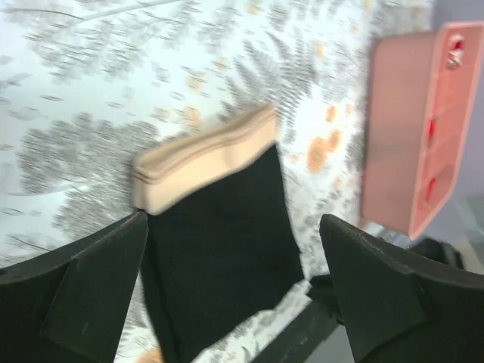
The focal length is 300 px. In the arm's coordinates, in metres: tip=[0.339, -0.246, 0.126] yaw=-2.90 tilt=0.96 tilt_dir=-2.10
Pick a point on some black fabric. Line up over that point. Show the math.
Black fabric: at (221, 262)
Spot straight below the gripper: (154, 190)
Gap right in the picture ≈ 0.075 m
Gap up in the picture ≈ -0.091 m
Picture right, in the arm's axes = (cos(yaw), sin(yaw)) = (cos(-2.90), sin(-2.90)) = (-0.971, -0.239)
Picture up, in the arm's axes = (-sin(yaw), cos(yaw)) = (0.239, -0.971)
Move = gap right × picture right + gap up × picture up = 0.075 × (-0.971, -0.239) + (-0.091) × (0.239, -0.971) = (-0.095, 0.070) m
Target = tip + move = (0.339, -0.246) + (-0.095, 0.070) = (0.244, -0.176) m
Distance to move = √((-0.095)² + 0.070²) = 0.118 m
Lined up before moving (within 0.02 m)? 0.118 ≥ 0.02, so no
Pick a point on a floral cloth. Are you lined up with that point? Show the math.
Floral cloth: at (108, 79)
Spot straight below the gripper: (154, 190)
Gap right in the picture ≈ -0.016 m
Gap up in the picture ≈ 0.072 m
Picture right, in the arm's axes = (cos(yaw), sin(yaw)) = (cos(-2.90), sin(-2.90)) = (-0.971, -0.239)
Picture up, in the arm's axes = (-sin(yaw), cos(yaw)) = (0.239, -0.971)
Move = gap right × picture right + gap up × picture up = -0.016 × (-0.971, -0.239) + 0.072 × (0.239, -0.971) = (0.033, -0.066) m
Target = tip + move = (0.339, -0.246) + (0.033, -0.066) = (0.372, -0.312) m
Distance to move = √(0.033² + (-0.066)²) = 0.074 m
Lined up (within 0.02 m)? 0.074 ≥ 0.02, so no
